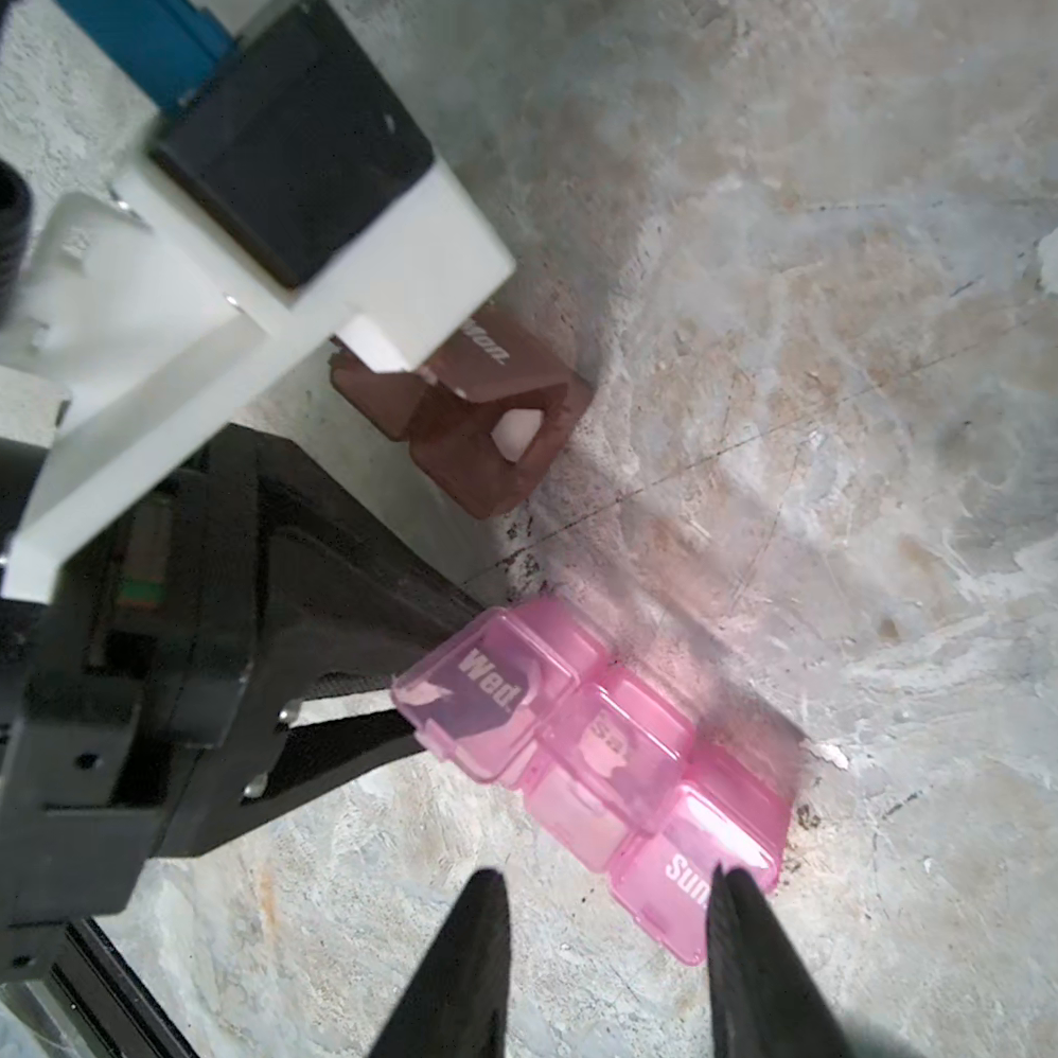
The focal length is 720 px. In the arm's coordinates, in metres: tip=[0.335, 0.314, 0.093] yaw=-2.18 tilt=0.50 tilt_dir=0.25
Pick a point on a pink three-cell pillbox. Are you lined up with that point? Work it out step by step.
Pink three-cell pillbox: pixel (521, 701)
Going straight down, the gripper lands at: (729, 672)
Offset right in the picture ~ -0.042 m
Offset up in the picture ~ -0.003 m
Picture right, in the arm's axes = (cos(yaw), sin(yaw)) = (cos(-2.18), sin(-2.18)) = (-0.572, -0.820)
Picture up, in the arm's axes = (-sin(yaw), cos(yaw)) = (0.820, -0.572)
Move = offset right * picture right + offset up * picture up = -0.042 * (-0.572, -0.820) + (-0.003) * (0.820, -0.572) = (0.022, 0.036) m
Target = tip + move = (0.335, 0.314) + (0.022, 0.036) = (0.357, 0.350) m
Distance to move = sqrt(0.022**2 + 0.036**2) = 0.042 m
Lined up (within 0.02 m)? 0.042 >= 0.02, so no
